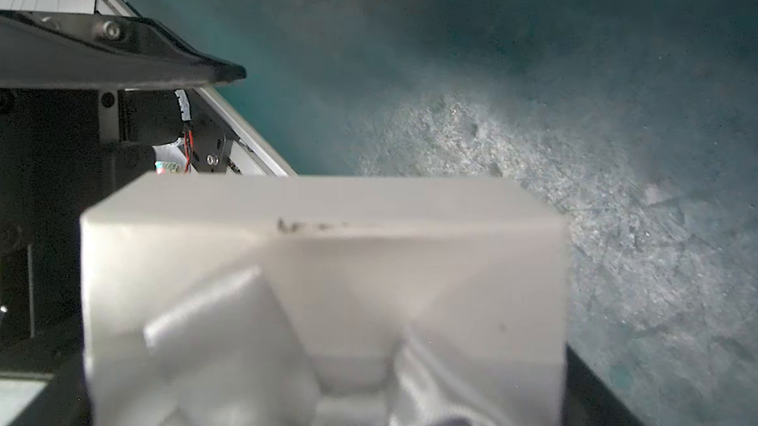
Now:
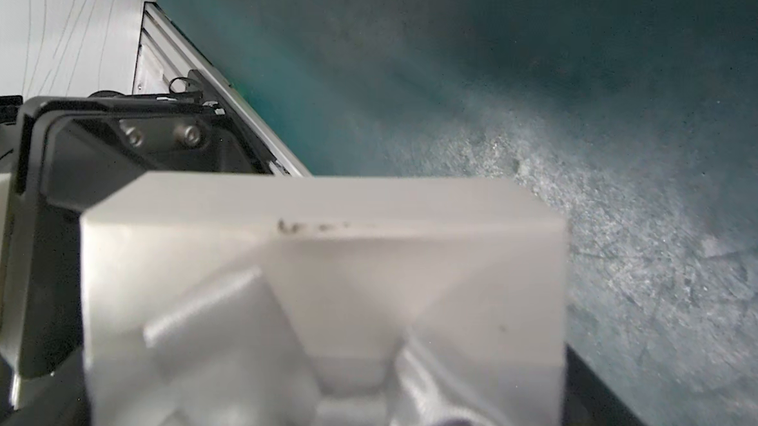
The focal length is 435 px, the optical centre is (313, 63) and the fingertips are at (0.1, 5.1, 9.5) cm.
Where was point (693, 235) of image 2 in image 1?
[637, 185]
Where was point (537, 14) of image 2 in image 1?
out of view
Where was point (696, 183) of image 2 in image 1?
[639, 136]
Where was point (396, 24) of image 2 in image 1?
out of view
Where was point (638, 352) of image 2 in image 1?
[587, 299]
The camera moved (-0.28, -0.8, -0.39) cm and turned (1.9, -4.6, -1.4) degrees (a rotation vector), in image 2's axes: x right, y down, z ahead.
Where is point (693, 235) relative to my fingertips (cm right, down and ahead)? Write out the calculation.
Same point in image 1: (637, 185)
Lens distortion: small, but non-square pixels can throw off triangulation
Estimated depth ≈ 20.0 cm
Right of the camera ≈ 17.5 cm
Down from the camera ≈ 7.4 cm
Offset = (right, down, depth) − fingertips = (17.5, 7.4, 20.0) − (0.1, 5.1, 9.5) = (17.4, 2.3, 10.5) cm
Between the fingers? no
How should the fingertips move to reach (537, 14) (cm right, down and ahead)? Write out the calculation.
Same point in image 1: out of view, so can't triangulate
Estimated depth ≈ 25.2 cm
Right of the camera ≈ 12.9 cm
Down from the camera ≈ -2.7 cm
Offset = (right, down, depth) − fingertips = (12.9, -2.7, 25.2) − (0.1, 5.1, 9.5) = (12.8, -7.8, 15.7) cm
Between the fingers? no
